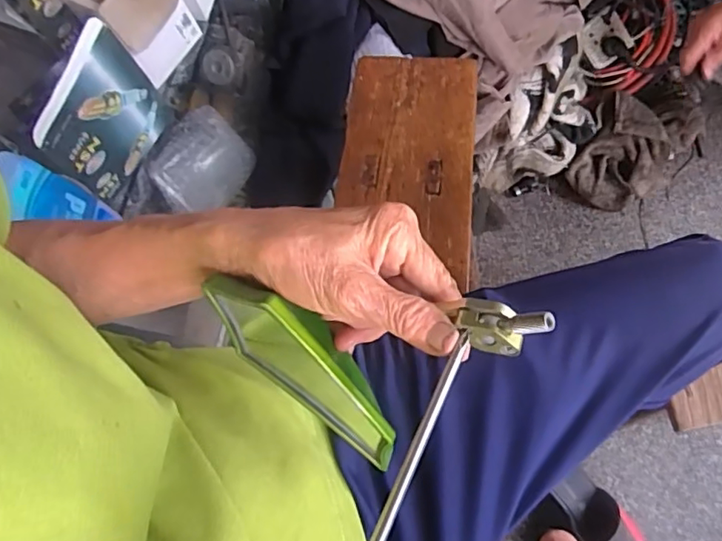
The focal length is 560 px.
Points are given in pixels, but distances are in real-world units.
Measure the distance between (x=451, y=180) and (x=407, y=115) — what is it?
0.098 m

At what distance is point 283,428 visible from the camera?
385 mm

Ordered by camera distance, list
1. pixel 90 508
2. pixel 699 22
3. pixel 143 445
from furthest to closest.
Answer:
pixel 699 22 > pixel 143 445 > pixel 90 508

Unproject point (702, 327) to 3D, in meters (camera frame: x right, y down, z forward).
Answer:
(0.242, 0.040, 0.373)

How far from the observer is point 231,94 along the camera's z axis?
927 millimetres

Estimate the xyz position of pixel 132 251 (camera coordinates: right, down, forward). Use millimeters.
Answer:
(-125, -11, 331)

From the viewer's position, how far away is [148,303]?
351 mm

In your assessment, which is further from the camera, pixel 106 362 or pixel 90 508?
pixel 106 362

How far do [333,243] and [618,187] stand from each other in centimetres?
83.8

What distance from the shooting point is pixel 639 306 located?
376 mm

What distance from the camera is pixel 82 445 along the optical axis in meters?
0.260

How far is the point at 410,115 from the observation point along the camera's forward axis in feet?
2.059

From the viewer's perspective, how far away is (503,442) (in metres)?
0.403

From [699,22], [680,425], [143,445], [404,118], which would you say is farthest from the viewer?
[699,22]

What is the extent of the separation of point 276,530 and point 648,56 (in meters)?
1.008

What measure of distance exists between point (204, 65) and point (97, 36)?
38.6 cm

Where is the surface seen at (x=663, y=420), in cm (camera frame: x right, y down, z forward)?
(49.8, 24.5, 87.3)

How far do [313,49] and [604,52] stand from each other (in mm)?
528

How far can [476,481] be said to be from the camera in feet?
1.330

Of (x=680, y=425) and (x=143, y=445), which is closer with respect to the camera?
(x=143, y=445)

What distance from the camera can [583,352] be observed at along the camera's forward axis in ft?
1.261

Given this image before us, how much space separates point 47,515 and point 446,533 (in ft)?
0.855

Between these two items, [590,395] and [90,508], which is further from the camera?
[590,395]
